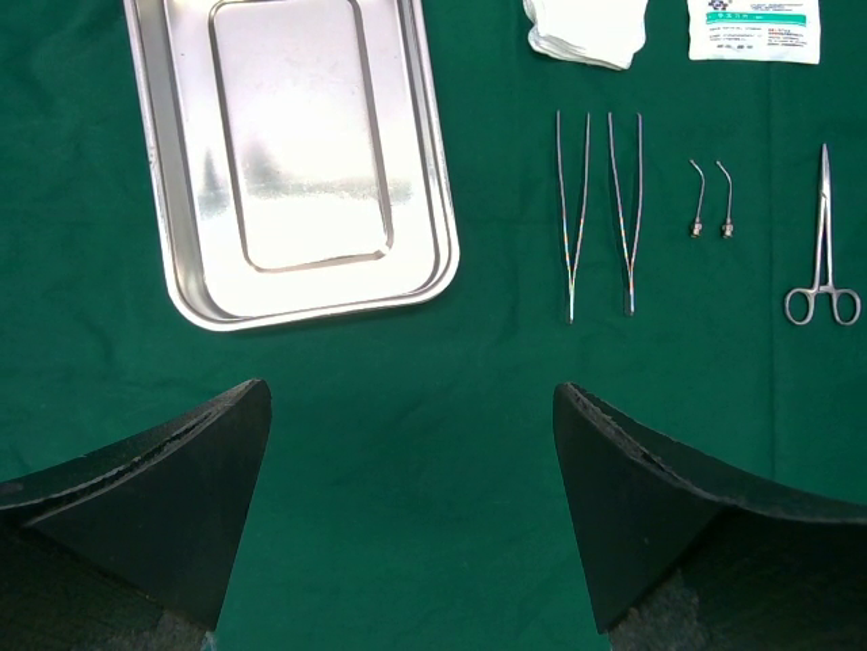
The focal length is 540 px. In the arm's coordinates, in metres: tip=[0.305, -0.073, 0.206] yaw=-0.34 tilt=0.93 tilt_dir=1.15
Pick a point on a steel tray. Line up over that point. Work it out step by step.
Steel tray: at (305, 149)
Going straight down, the gripper lands at: (391, 371)
Offset right in the picture ≈ -0.057 m
Offset up in the picture ≈ 0.138 m
Picture right, in the arm's axes = (cos(yaw), sin(yaw)) = (cos(-0.34), sin(-0.34)) = (0.943, -0.333)
Picture up, in the arm's axes = (-sin(yaw), cos(yaw)) = (0.333, 0.943)
Move = offset right × picture right + offset up × picture up = -0.057 × (0.943, -0.333) + 0.138 × (0.333, 0.943) = (-0.008, 0.149) m
New position = tip + move = (0.305, -0.073) + (-0.008, 0.149) = (0.297, 0.076) m
Distance to move = √((-0.008)² + 0.149²) = 0.149 m
Lined up before the move (within 0.02 m)? 0.149 ≥ 0.02, so no
